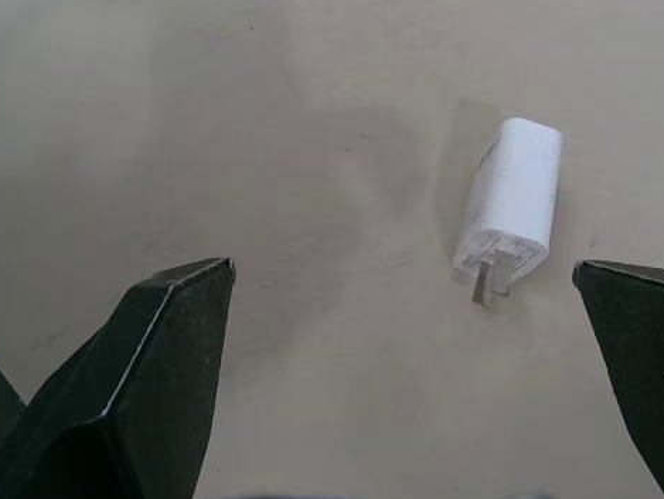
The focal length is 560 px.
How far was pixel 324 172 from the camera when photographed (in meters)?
0.208

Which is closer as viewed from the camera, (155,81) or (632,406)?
(632,406)

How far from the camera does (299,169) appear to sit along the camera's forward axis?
0.206m

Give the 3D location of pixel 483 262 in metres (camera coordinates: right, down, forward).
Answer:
(0.052, 0.005, 0.193)

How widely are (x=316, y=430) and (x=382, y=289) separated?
0.167 ft

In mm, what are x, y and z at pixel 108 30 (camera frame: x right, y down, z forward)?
(-85, -84, 215)

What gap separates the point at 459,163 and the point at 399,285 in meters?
0.058

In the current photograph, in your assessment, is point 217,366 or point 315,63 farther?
point 315,63

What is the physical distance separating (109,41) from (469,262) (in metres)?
0.157

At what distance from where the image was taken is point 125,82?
0.208 m

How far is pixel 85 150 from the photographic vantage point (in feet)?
0.644

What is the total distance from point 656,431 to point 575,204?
15.5 centimetres

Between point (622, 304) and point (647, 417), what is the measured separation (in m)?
0.017

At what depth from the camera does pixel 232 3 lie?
229mm

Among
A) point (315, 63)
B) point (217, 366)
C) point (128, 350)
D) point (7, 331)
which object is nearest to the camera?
point (128, 350)

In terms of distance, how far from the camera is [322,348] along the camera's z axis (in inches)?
7.20

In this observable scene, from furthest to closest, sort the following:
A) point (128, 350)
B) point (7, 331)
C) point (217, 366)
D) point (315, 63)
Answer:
point (315, 63) > point (7, 331) > point (217, 366) > point (128, 350)

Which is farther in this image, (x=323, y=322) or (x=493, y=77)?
(x=493, y=77)

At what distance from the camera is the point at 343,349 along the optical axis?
0.603ft

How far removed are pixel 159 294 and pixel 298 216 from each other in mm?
125

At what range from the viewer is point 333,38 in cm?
23.0

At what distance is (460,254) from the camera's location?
0.638 feet

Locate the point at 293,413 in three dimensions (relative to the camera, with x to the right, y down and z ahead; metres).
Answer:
(-0.011, 0.049, 0.173)
